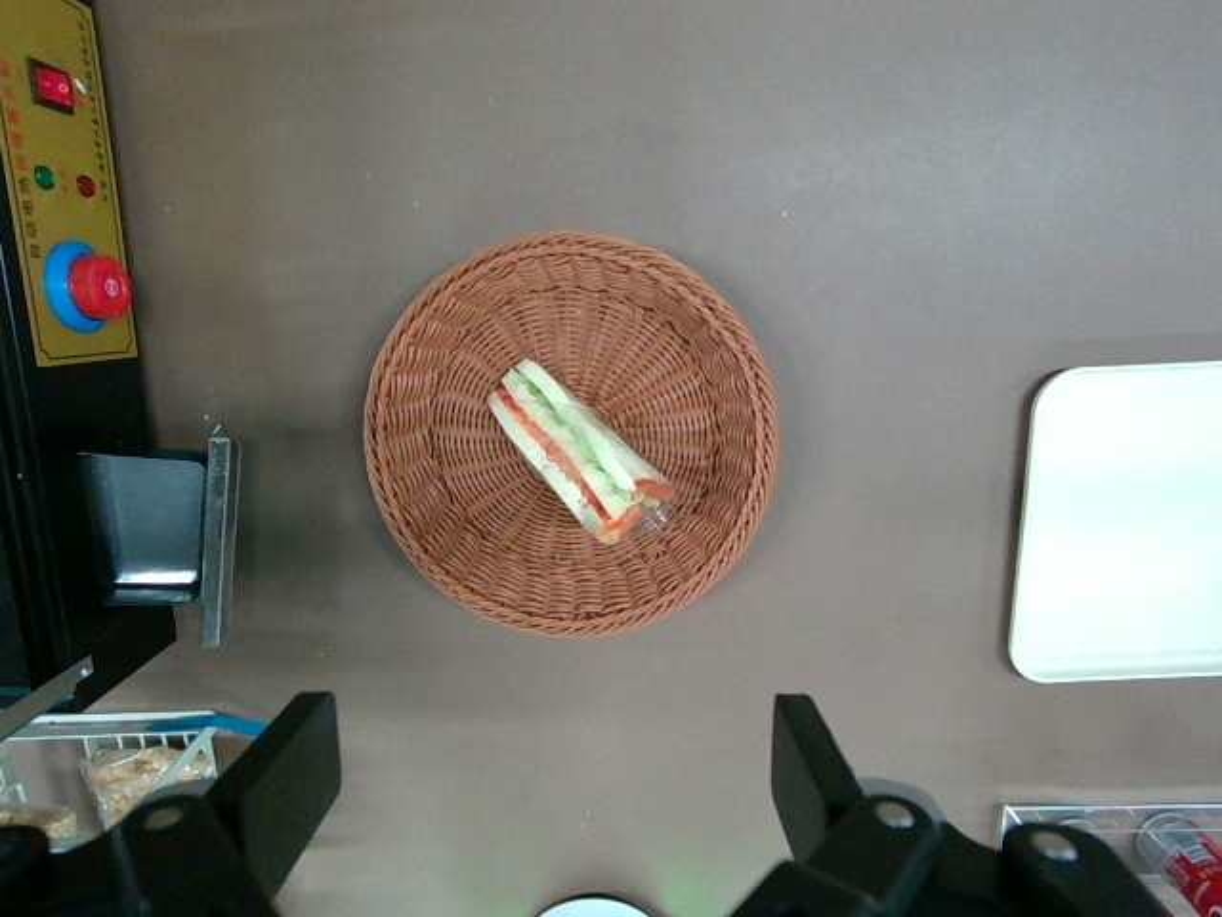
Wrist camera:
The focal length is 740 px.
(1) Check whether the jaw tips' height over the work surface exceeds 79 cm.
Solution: no
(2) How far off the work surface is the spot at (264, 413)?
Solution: 0.0 cm
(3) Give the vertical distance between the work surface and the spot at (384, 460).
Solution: 5.5 cm
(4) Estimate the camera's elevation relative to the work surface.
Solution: 56.5 cm
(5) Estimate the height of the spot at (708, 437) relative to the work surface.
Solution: 1.5 cm
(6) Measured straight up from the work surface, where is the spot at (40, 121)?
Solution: 8.2 cm
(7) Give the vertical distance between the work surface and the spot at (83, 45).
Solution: 2.9 cm
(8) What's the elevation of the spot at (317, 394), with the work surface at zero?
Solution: 0.0 cm
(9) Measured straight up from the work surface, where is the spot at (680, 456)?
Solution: 1.5 cm
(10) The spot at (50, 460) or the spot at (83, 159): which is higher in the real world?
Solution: the spot at (50, 460)
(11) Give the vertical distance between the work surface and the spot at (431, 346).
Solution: 3.2 cm
